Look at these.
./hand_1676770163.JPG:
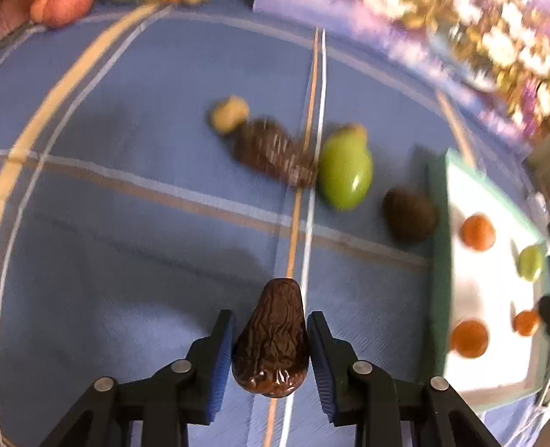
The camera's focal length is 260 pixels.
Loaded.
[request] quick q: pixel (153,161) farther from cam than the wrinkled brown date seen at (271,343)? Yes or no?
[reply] Yes
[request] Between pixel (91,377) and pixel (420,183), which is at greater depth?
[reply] I'd go with pixel (420,183).
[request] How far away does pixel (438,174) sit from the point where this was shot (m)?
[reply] The camera is 0.202m from pixel (438,174).
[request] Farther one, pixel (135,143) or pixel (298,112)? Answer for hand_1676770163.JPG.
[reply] That's pixel (298,112).
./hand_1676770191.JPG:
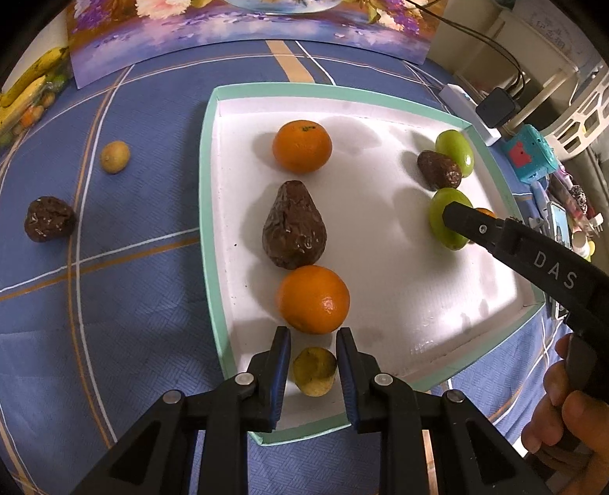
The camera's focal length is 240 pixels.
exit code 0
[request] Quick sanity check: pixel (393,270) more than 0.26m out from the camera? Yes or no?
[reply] No
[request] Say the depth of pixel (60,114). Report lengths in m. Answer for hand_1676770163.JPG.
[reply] Estimated at 0.143m.
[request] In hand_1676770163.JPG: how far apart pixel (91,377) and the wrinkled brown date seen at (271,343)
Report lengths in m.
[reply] roughly 0.106m
